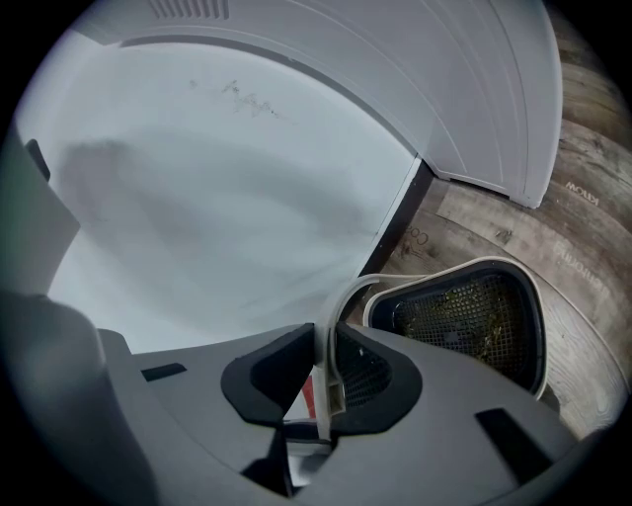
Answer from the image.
Checking: how far is pixel 271,232 from my camera right now? 11.3 in.
Checking: how far is pixel 182,260 from my camera right now? 9.4 in.
What's nearer the camera in this picture, pixel 336,113 or pixel 284,266? Pixel 336,113.
So how far away from us is pixel 315,251 in this picture? 13.7 in.
Pixel 389,128 or pixel 246,285: which one is farther away from the camera? Pixel 246,285.
